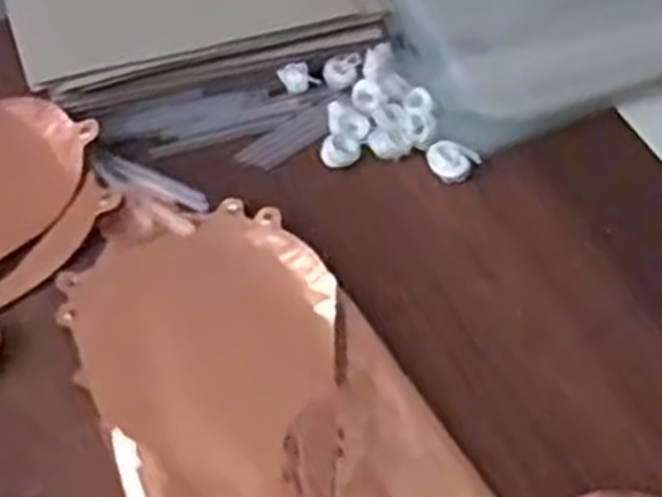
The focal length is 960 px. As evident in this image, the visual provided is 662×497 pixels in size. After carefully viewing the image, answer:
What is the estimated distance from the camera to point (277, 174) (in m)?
0.54

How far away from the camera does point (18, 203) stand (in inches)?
20.11

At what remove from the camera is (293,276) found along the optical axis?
475mm

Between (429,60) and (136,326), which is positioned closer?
(136,326)

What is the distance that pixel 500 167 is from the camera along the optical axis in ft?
1.78

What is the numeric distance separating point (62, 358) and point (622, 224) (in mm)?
291

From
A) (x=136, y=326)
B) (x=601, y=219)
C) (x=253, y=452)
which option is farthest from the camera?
(x=601, y=219)

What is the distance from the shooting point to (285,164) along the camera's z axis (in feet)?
1.77

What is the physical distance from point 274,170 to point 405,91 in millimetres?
93

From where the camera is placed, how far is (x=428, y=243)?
51.1 cm

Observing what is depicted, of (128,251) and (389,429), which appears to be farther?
(128,251)

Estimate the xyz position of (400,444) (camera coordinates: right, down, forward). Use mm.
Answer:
(31, 84, 421)

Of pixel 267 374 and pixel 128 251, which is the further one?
pixel 128 251

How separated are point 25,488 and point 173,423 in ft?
0.20

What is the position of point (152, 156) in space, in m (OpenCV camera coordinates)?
(-0.097, -0.052, 0.547)

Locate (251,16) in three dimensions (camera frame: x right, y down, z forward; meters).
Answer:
(-0.048, -0.142, 0.590)

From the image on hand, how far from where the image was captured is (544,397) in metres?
0.45

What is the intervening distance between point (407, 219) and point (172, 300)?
0.13 m

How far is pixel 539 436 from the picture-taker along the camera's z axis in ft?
1.44

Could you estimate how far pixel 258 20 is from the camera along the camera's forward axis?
1.933 ft

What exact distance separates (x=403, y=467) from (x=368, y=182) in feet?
0.58

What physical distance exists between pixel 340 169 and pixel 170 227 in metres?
0.10

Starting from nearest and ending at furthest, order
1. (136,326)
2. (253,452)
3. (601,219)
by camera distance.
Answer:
(253,452) < (136,326) < (601,219)
